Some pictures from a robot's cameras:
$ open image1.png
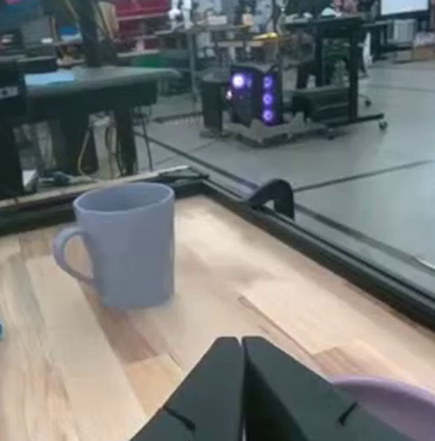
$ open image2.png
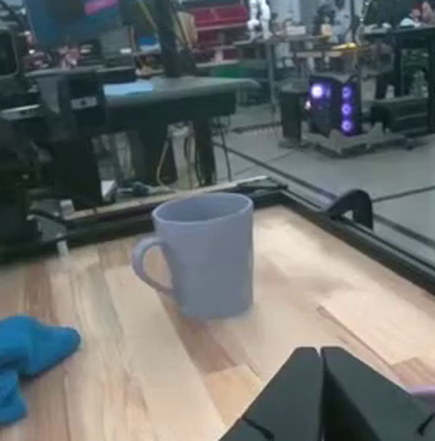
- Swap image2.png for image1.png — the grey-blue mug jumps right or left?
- left
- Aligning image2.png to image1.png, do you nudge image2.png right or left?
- left
